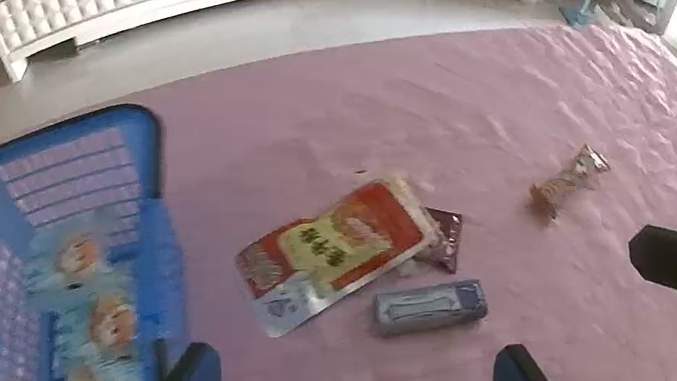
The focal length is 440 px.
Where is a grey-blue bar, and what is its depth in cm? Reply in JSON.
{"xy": [431, 309], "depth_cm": 29.2}
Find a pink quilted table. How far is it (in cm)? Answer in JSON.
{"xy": [492, 92], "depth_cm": 45.7}
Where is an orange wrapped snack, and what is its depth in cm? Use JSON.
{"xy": [568, 179], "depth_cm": 35.4}
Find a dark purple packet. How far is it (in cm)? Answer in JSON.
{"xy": [445, 237], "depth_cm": 34.3}
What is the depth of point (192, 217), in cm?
35.5
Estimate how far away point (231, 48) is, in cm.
127.4
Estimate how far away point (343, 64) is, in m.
0.48
